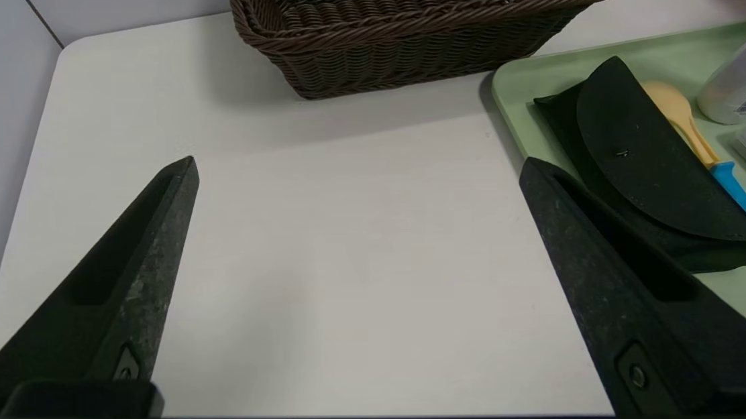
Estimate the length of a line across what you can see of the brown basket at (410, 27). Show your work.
Real size ≈ 26.0 cm
Edge pixels: (235, 20), (569, 20)
Apparent size = 569 - 235 = 334 px
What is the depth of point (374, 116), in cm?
38.8
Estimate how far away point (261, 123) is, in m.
0.40
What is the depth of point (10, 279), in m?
0.34
